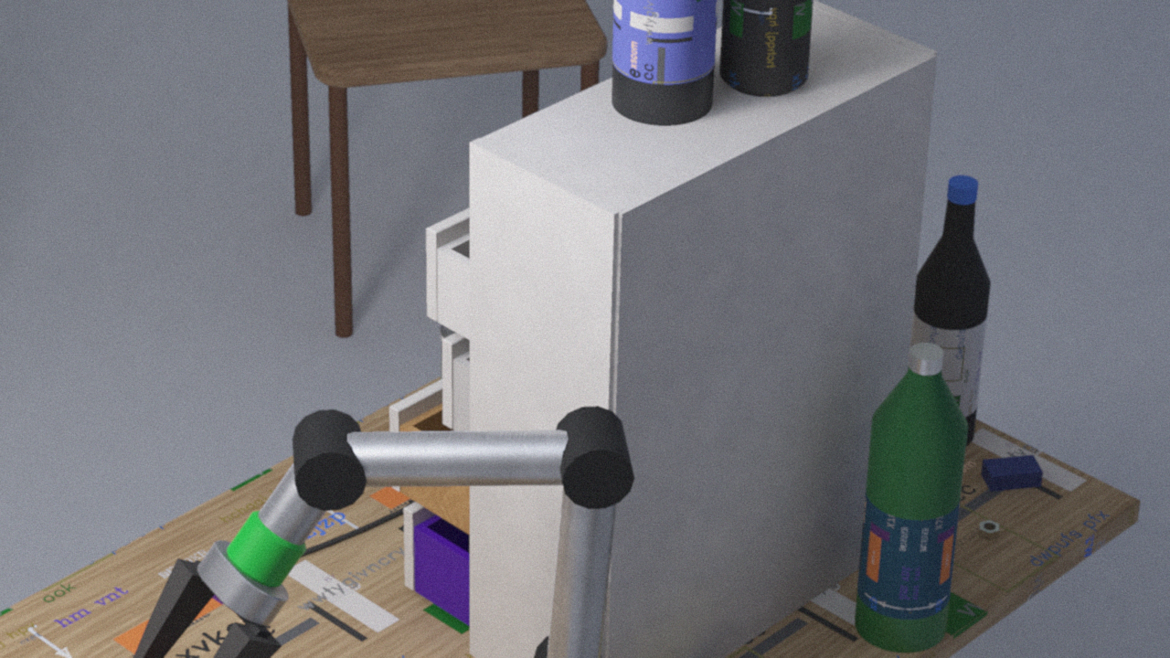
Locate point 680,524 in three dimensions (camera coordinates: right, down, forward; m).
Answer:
(0.085, 0.174, 2.666)

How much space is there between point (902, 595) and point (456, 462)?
23.60 inches

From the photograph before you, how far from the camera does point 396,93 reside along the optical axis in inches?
206.66

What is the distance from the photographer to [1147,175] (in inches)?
198.95

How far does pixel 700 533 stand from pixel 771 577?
149mm

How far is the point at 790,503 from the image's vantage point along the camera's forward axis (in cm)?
279.0

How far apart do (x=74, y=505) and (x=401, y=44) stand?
83.1 cm

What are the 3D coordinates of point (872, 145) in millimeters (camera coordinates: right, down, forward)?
(256, -163, 2654)

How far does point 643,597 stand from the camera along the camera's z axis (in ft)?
8.758

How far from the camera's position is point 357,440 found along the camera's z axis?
93.91 inches

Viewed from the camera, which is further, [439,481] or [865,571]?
[865,571]

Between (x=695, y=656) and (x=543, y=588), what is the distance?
180 millimetres

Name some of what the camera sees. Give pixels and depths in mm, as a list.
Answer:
- bottle (955, 299): 3009 mm

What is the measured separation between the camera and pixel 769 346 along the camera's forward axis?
265.9 cm

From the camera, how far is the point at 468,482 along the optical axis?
2371 millimetres

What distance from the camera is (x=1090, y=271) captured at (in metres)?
4.782

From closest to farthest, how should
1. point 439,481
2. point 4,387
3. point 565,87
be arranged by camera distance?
point 439,481
point 4,387
point 565,87

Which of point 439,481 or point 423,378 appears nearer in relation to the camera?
point 439,481
